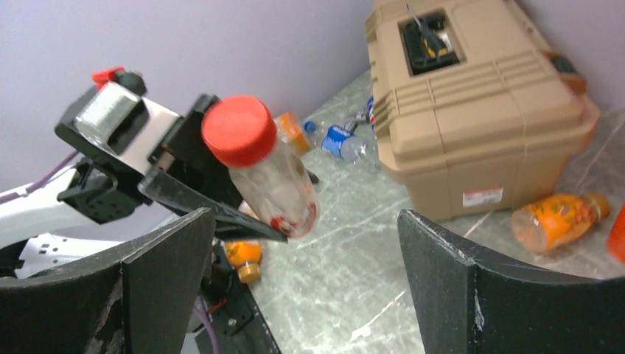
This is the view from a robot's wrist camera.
For a person standing where the camera is and facing the same way, which hand, right or left, is nearer to the orange juice bottle at (554,220)?
A: left
B: right
B: right

With pixel x increasing to the right, is the image centre's x minus the orange juice bottle at (554,220)'s x-coordinate negative or positive?
A: negative
B: positive
A: negative

